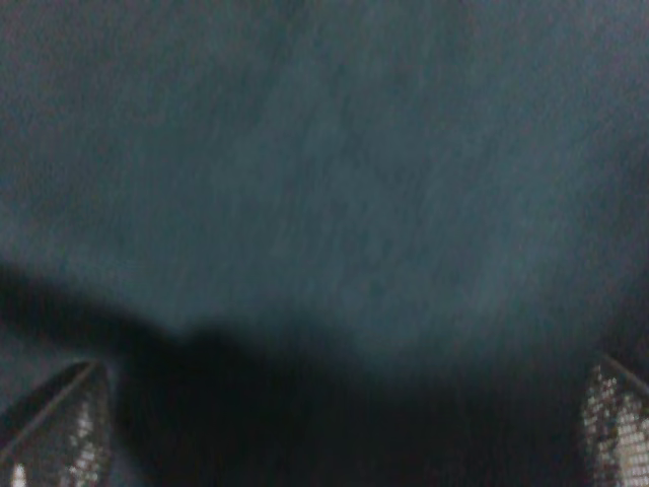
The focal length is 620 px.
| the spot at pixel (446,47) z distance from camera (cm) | 13.7 |
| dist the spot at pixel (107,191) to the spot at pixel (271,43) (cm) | 5.0 |
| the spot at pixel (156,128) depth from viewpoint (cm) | 13.9 |
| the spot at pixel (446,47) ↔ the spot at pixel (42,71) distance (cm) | 8.8 |
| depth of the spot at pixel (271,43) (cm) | 13.5 |
